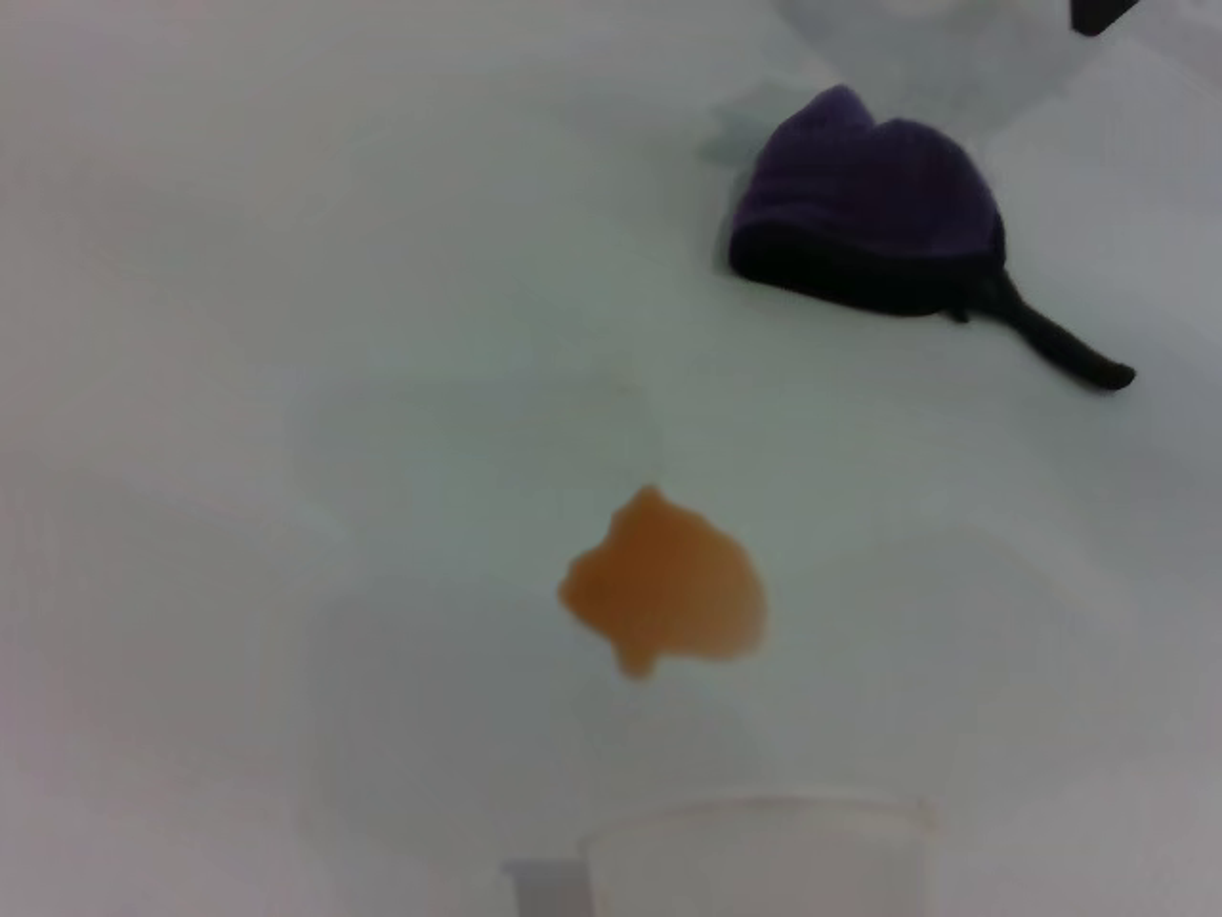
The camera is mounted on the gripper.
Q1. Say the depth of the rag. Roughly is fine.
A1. 39 cm

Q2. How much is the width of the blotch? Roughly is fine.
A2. 5 cm

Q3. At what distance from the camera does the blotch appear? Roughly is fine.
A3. 31 cm

